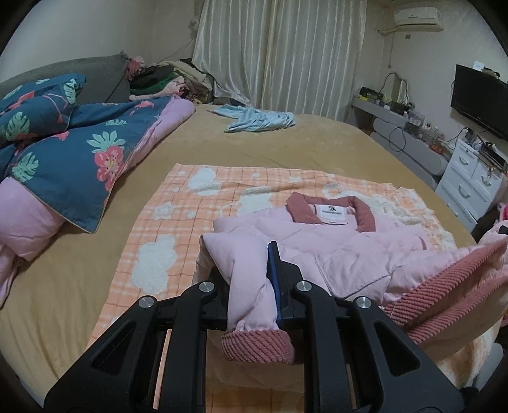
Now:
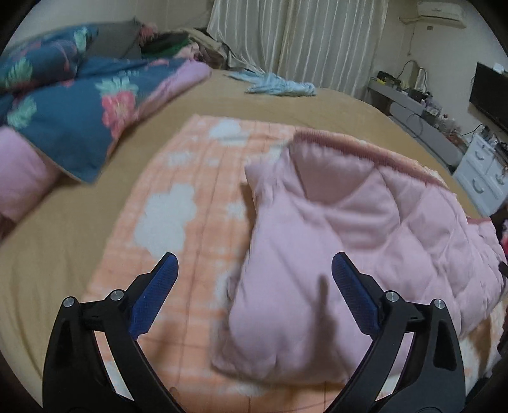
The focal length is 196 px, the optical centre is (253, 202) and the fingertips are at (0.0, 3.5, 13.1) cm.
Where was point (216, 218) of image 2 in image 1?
[190, 264]
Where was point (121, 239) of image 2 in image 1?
[122, 281]
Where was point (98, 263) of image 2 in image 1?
[106, 298]
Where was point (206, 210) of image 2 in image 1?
[183, 258]
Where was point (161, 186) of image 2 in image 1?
[149, 237]
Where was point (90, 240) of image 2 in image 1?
[97, 280]
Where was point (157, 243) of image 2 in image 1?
[148, 284]
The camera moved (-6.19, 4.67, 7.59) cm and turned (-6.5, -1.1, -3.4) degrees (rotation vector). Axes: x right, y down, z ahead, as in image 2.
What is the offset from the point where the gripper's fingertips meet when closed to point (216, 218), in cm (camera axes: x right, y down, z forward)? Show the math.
Same point in image 1: (190, 264)
Lens distortion: too large to triangulate
Depth ~ 27.8 cm
Right of the camera ~ -5.4 cm
Down from the camera ~ 2.3 cm
Offset = (right, down, depth) - fingertips = (-5.4, 2.3, 27.8) - (0.0, 3.5, 13.1) = (-5.4, -1.2, 14.7) cm
If I closed now, would that point be between the fingertips? no
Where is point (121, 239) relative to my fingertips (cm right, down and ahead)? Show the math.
Same point in image 1: (122, 281)
Lens distortion: too large to triangulate
Depth ~ 23.0 cm
Right of the camera ~ -18.8 cm
Down from the camera ~ 5.3 cm
Offset = (right, down, depth) - fingertips = (-18.8, 5.3, 23.0) - (0.0, 3.5, 13.1) = (-18.8, 1.8, 9.9) cm
If I closed now, would that point be between the fingertips? no
